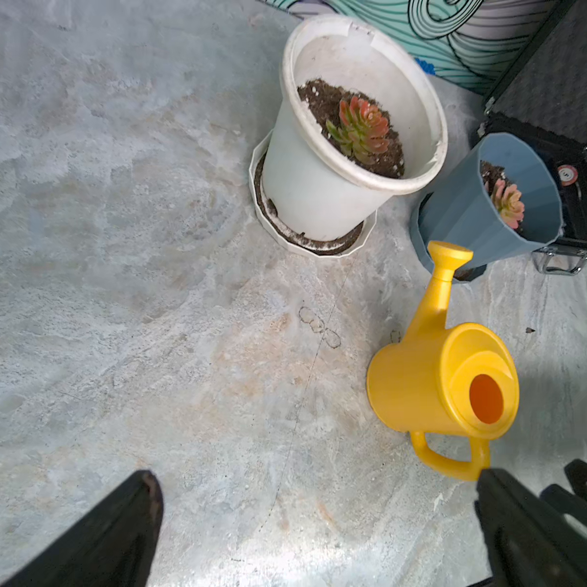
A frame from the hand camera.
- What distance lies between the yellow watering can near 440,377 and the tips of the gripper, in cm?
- Around 21 cm to the yellow watering can near 440,377.
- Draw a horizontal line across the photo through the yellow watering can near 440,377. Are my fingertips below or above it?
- In the photo, the fingertips are below the yellow watering can near 440,377.
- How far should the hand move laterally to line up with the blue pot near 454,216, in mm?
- Close to 162 mm right.
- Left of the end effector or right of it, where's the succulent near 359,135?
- right
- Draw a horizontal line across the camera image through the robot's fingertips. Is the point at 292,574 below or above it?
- In the camera image, the point at 292,574 is below the robot's fingertips.
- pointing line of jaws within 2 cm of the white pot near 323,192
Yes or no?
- no
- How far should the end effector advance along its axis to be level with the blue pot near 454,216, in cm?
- Roughly 33 cm.
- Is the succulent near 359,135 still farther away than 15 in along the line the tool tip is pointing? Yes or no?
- no
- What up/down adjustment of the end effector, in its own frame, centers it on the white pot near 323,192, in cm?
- The TCP, moving up or down in the end effector's frame to center on the white pot near 323,192, needs to go 3 cm up.
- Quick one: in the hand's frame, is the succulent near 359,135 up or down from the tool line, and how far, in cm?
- In the gripper frame, the vertical correction needed to align with the succulent near 359,135 is 7 cm up.
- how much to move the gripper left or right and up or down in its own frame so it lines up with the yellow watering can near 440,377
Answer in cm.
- To line the gripper up with the yellow watering can near 440,377 in its own frame, it should move 10 cm right and 9 cm down.
